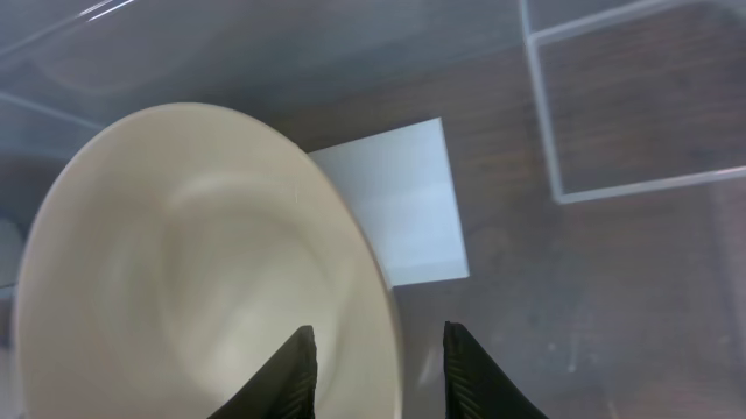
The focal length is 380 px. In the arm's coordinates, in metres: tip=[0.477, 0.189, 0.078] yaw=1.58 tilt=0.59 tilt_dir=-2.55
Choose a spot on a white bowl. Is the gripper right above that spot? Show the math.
White bowl: pixel (198, 251)
Where the gripper would land: (432, 294)
Offset right in the image ≈ -0.124 m
Offset up in the image ≈ 0.016 m
Image right, in the arm's axes = (cos(yaw), sin(yaw)) = (cos(1.58), sin(1.58)) = (-0.009, 1.000)
Image up, in the arm's axes = (-sin(yaw), cos(yaw)) = (-1.000, -0.009)
Move = offset right × image right + offset up × image up = -0.124 × (-0.009, 1.000) + 0.016 × (-1.000, -0.009) = (-0.015, -0.124) m
Target = tip + move = (0.477, 0.189) + (-0.015, -0.124) = (0.462, 0.065) m
Distance to move = √((-0.015)² + (-0.124)²) = 0.125 m
Lined up (within 0.02 m)? 0.125 ≥ 0.02, so no
